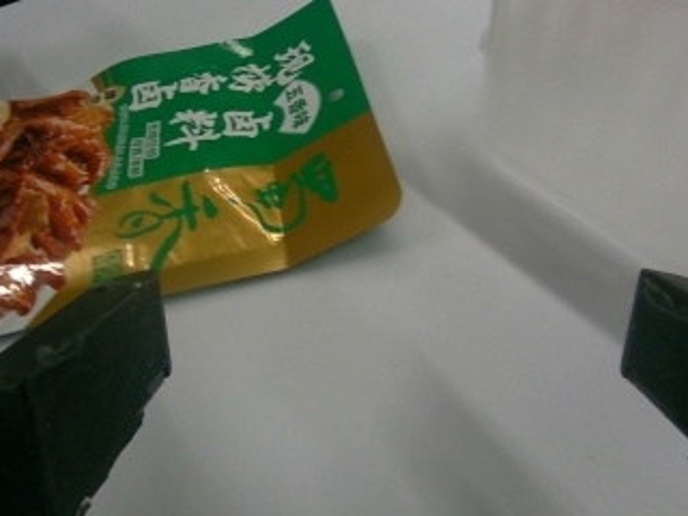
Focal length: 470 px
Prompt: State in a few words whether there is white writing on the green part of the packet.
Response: Yes, white Chinese characters.

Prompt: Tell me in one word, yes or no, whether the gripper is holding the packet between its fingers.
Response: No

Prompt: closest to cam between pixel (482, 44) and the pouch at (166, 183)?
Response: The pouch at (166, 183).

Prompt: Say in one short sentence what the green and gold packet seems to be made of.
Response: It seems to be made of glossy plastic or foil film.

